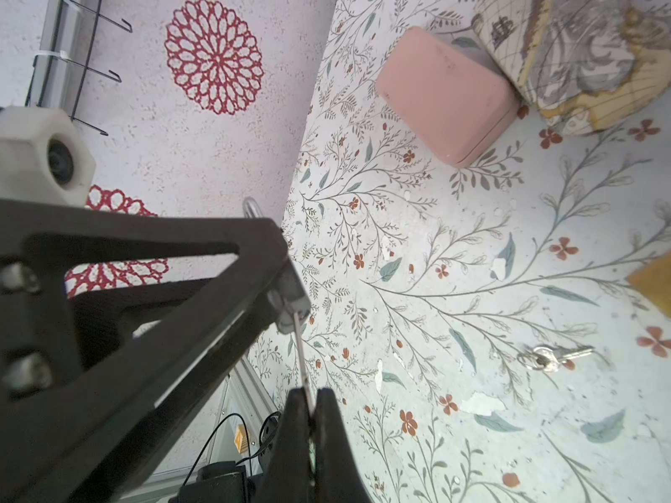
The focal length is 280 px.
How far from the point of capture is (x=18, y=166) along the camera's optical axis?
94mm

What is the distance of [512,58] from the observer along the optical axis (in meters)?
0.212

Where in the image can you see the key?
(299, 349)

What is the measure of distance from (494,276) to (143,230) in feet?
0.785

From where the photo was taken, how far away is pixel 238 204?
1.823 feet

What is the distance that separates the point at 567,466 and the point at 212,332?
23.0cm

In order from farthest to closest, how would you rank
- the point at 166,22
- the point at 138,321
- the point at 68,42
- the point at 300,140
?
the point at 300,140 > the point at 166,22 > the point at 68,42 > the point at 138,321

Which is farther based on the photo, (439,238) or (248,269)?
(439,238)

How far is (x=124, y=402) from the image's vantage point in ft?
0.172

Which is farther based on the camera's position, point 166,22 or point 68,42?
point 166,22

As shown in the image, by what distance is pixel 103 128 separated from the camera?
40.4 cm

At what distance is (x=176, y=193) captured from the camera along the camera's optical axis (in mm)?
485

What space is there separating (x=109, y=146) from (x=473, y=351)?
55.1 centimetres

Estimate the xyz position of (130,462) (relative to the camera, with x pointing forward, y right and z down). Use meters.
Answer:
(0.081, -0.062, 0.059)

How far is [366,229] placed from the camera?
35.2cm

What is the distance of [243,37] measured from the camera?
0.499 m

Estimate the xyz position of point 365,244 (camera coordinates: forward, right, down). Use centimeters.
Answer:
(34.7, 3.6, -0.9)

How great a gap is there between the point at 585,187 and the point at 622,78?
60 millimetres
